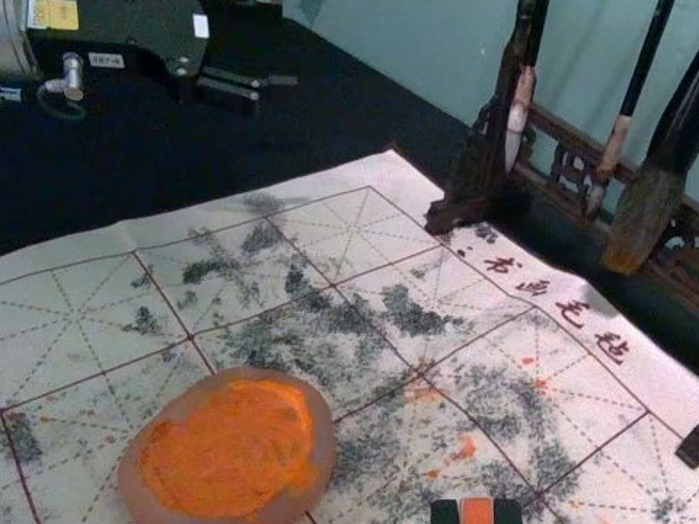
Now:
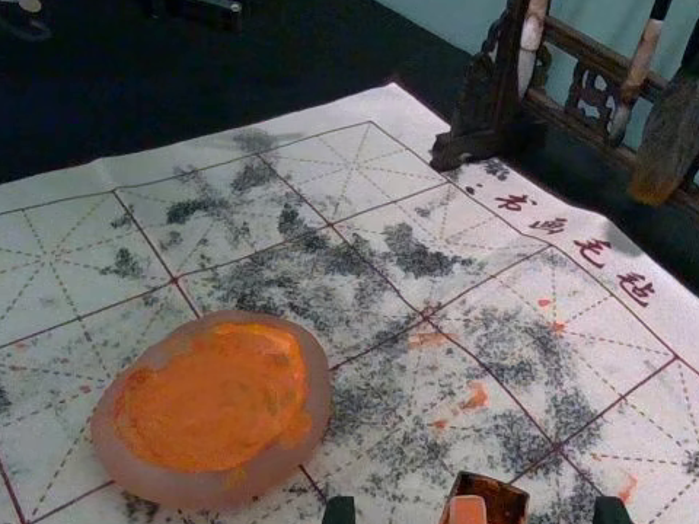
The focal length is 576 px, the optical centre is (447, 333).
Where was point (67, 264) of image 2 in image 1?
[92, 321]
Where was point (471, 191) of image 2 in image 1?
[462, 254]
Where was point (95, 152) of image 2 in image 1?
[117, 214]
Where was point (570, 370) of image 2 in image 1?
[551, 424]
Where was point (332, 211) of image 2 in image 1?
[335, 272]
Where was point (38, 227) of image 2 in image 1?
[65, 287]
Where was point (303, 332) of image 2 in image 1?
[309, 387]
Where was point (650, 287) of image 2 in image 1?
[624, 346]
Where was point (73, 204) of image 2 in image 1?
[97, 264]
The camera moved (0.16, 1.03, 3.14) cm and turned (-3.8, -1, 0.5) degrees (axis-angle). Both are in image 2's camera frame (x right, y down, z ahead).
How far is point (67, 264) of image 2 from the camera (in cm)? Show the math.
Match in image 1: (92, 321)
Lens distortion: small
With the camera's turn undone = (92, 321) rotated by (3.8, 1, -0.5) degrees = (104, 286)
Parallax in x = 104 − 67 = 37 px
Pixels from centre = 104 − 447 = -343 px
Depth = (focal length × move right − pixels from centre × move ahead) ÷ parallax = (576 × 0.16 − (-343) × 3.14) ÷ 37 = (92.16 − (-1077.02)) ÷ 37 = 1169.18 ÷ 37 = 31.6 cm
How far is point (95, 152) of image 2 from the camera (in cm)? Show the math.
Match in image 1: (117, 214)
Lens distortion: small
With the camera's turn undone = (117, 214) rotated by (3.8, 1, -0.5) degrees = (124, 178)
Parallax in x = 124 − 95 = 29 px
Pixels from centre = 124 − 447 = -323 px
Depth = (focal length × move right − pixels from centre × move ahead) ÷ parallax = (576 × 0.16 − (-323) × 3.14) ÷ 29 = (92.16 − (-1014.22)) ÷ 29 = 1106.38 ÷ 29 = 38.2 cm
